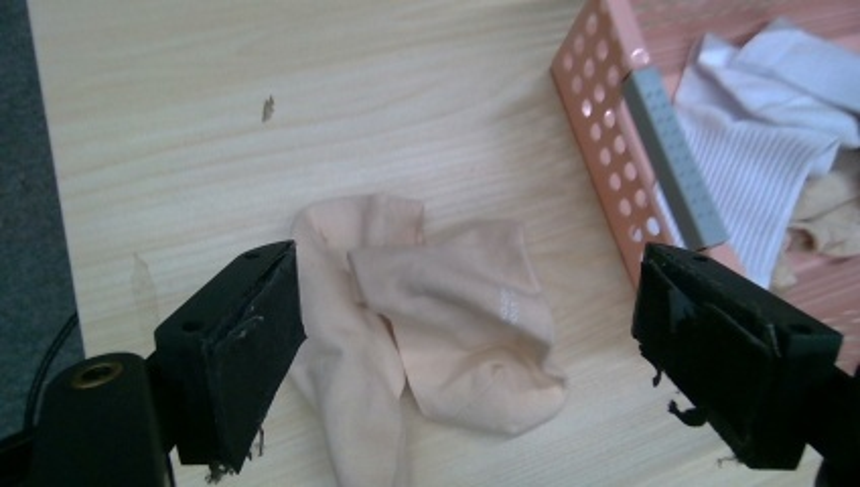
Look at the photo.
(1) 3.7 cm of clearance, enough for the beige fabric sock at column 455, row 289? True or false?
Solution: false
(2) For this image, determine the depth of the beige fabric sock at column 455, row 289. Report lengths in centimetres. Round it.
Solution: 21 cm
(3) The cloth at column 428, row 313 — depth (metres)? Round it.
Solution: 0.21 m
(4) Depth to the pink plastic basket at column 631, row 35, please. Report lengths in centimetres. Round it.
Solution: 19 cm
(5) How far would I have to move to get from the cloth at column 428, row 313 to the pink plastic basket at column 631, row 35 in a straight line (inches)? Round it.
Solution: 6 in
